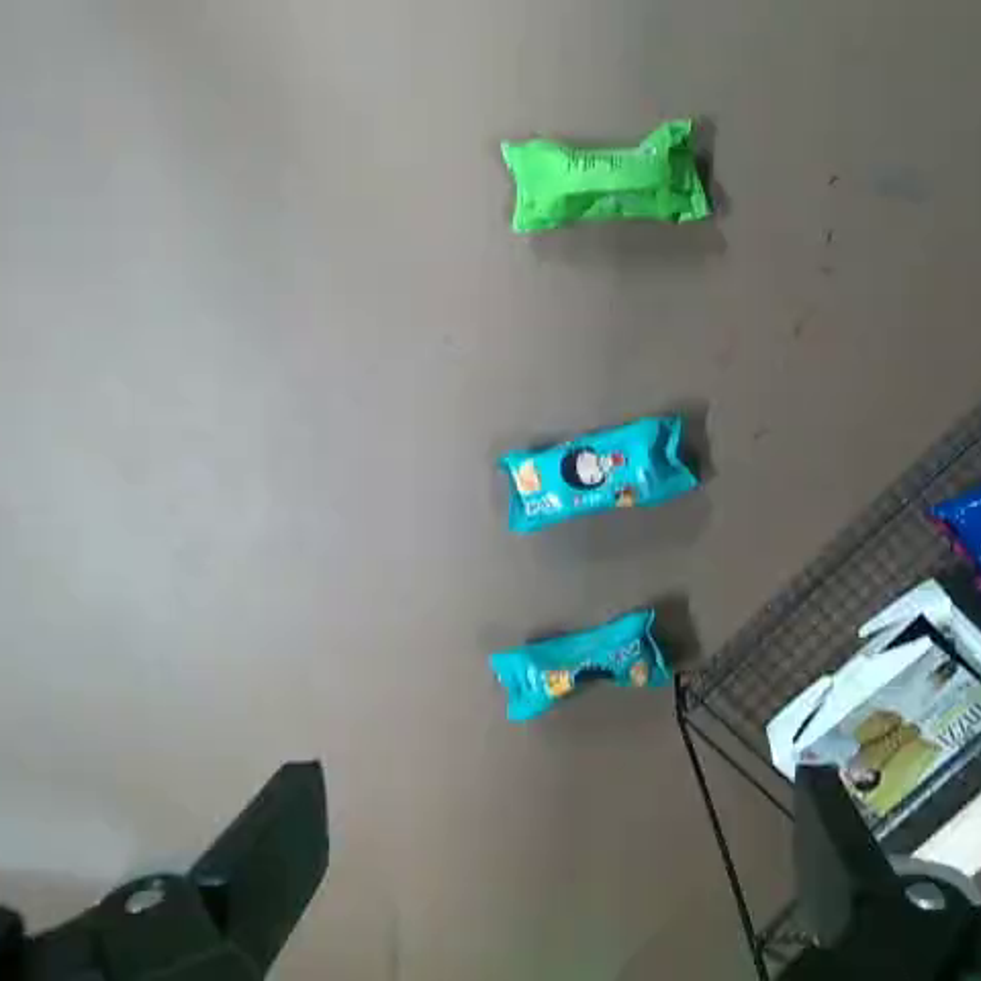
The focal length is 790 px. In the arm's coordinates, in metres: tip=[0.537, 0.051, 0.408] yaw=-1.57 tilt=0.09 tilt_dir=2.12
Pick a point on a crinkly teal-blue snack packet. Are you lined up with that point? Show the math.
Crinkly teal-blue snack packet: at (628, 464)
Where the gripper would land: (643, 486)
Gap right in the picture ≈ -0.010 m
Gap up in the picture ≈ 0.013 m
Picture right, in the arm's axes = (cos(yaw), sin(yaw)) = (cos(-1.57), sin(-1.57)) = (0.001, -1.000)
Picture up, in the arm's axes = (-sin(yaw), cos(yaw)) = (1.000, 0.001)
Move = gap right × picture right + gap up × picture up = -0.010 × (0.001, -1.000) + 0.013 × (1.000, 0.001) = (0.013, 0.010) m
Target = tip + move = (0.537, 0.051) + (0.013, 0.010) = (0.550, 0.061) m
Length of the move = √(0.013² + 0.010²) = 0.016 m
Lined up (within 0.02 m)? 0.016 < 0.02, so yes
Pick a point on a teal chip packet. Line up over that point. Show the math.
Teal chip packet: at (540, 673)
Where the gripper would land: (643, 486)
Gap right in the picture ≈ -0.069 m
Gap up in the picture ≈ -0.127 m
Picture right, in the arm's axes = (cos(yaw), sin(yaw)) = (cos(-1.57), sin(-1.57)) = (0.001, -1.000)
Picture up, in the arm's axes = (-sin(yaw), cos(yaw)) = (1.000, 0.001)
Move = gap right × picture right + gap up × picture up = -0.069 × (0.001, -1.000) + (-0.127) × (1.000, 0.001) = (-0.127, 0.069) m
Target = tip + move = (0.537, 0.051) + (-0.127, 0.069) = (0.410, 0.120) m
Length of the move = √((-0.127)² + 0.069²) = 0.145 m
Lined up already (within 0.02 m)? 0.145 ≥ 0.02, so no
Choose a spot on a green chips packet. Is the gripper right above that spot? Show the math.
Green chips packet: at (569, 184)
Where the gripper would land: (643, 486)
Gap right in the picture ≈ -0.044 m
Gap up in the picture ≈ 0.184 m
Picture right, in the arm's axes = (cos(yaw), sin(yaw)) = (cos(-1.57), sin(-1.57)) = (0.001, -1.000)
Picture up, in the arm's axes = (-sin(yaw), cos(yaw)) = (1.000, 0.001)
Move = gap right × picture right + gap up × picture up = -0.044 × (0.001, -1.000) + 0.184 × (1.000, 0.001) = (0.184, 0.044) m
Target = tip + move = (0.537, 0.051) + (0.184, 0.044) = (0.721, 0.095) m
Length of the move = √(0.184² + 0.044²) = 0.189 m
Lined up (within 0.02 m)? 0.189 ≥ 0.02, so no
